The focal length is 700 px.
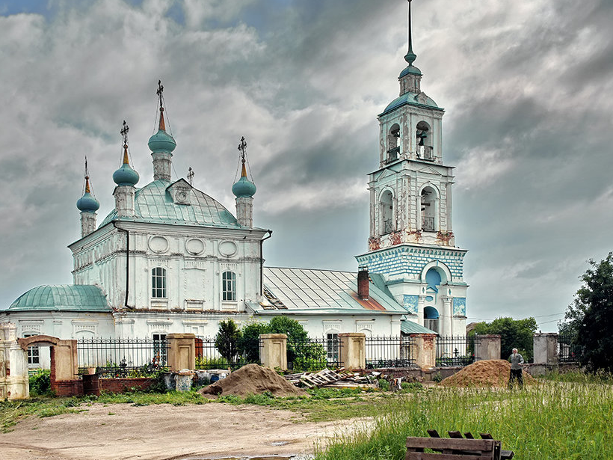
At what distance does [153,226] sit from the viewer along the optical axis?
3204cm

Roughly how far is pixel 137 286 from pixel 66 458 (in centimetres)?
1981

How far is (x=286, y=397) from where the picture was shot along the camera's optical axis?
2047 centimetres

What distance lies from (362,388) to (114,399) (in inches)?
314

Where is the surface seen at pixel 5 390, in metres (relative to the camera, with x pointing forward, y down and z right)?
(19.68, 4.58, -8.62)

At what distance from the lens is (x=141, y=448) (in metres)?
12.7

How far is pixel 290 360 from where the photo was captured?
28.4 meters

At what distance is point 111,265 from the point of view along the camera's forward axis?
105ft

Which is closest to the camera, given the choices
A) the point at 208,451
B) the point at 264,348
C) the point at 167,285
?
the point at 208,451

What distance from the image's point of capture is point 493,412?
33.0 ft

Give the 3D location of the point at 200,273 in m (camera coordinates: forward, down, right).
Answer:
(33.22, 2.07, -5.06)

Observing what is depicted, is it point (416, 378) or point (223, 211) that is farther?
point (223, 211)

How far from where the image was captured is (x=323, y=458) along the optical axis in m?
9.79

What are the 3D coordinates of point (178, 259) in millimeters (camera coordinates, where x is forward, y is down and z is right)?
(32681, 1374, -6036)

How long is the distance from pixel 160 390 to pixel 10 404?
4.55m

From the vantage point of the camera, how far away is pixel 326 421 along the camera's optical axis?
15.6 metres

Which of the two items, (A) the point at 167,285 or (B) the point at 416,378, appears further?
(A) the point at 167,285

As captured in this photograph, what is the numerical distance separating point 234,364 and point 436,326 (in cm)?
1946

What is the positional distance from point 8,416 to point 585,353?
19268 millimetres

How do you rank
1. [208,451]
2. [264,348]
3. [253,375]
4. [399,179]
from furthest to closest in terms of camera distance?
[399,179], [264,348], [253,375], [208,451]

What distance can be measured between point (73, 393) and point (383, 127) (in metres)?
29.6

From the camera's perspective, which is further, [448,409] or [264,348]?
[264,348]

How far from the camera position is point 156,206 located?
110ft
